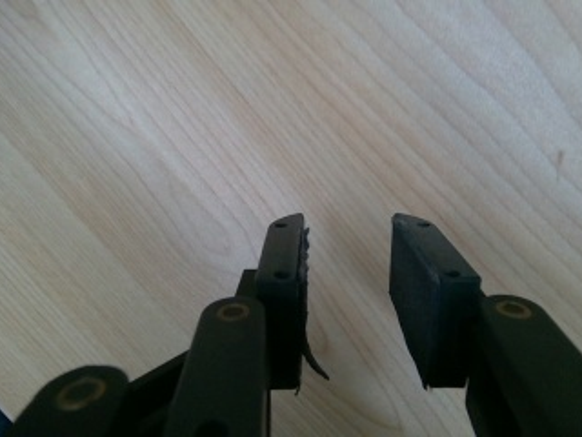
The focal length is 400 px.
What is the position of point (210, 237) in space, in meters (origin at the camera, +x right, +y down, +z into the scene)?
(-0.028, 0.007, 0.142)

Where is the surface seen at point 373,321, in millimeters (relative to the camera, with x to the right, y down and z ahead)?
(29, 36, 136)

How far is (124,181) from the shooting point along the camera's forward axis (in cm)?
14.5

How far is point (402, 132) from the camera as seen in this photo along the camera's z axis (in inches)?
4.99

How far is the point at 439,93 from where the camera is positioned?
12.4 cm

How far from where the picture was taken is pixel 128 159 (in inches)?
5.64

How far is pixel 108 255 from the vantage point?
0.15 metres

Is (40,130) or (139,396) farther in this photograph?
(40,130)

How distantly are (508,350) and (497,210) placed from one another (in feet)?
0.26

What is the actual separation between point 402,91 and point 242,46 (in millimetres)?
55

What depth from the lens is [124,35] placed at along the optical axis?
0.454ft

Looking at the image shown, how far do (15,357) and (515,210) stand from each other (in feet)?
0.63

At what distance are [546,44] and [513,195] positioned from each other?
0.05 metres

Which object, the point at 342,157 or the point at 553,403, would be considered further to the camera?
the point at 342,157

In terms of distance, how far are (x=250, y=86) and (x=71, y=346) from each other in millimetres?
119

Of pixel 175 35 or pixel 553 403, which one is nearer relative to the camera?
pixel 553 403

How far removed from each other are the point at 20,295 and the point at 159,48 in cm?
10.7

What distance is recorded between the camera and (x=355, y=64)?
12.7 cm

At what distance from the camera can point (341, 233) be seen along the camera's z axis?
134 millimetres

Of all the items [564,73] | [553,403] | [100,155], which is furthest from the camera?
[100,155]

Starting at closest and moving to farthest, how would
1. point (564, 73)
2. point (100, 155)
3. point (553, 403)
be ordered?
point (553, 403) → point (564, 73) → point (100, 155)

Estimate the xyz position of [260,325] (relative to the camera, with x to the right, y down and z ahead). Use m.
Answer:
(-0.005, 0.018, 0.066)

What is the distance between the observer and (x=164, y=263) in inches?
5.73
